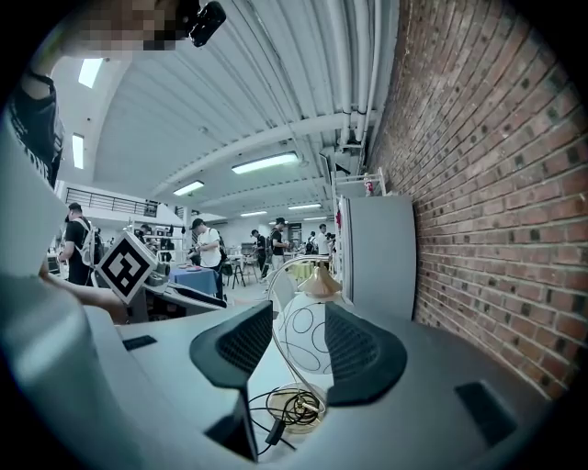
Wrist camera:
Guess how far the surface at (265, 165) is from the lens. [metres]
around 2.197 metres
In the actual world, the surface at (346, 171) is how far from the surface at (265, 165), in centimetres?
around 138.3 centimetres
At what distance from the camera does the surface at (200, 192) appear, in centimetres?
around 372.3 centimetres
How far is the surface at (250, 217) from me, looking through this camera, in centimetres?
around 415.6 centimetres
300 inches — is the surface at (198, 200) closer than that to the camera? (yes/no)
yes
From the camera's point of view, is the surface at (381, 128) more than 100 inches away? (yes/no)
no
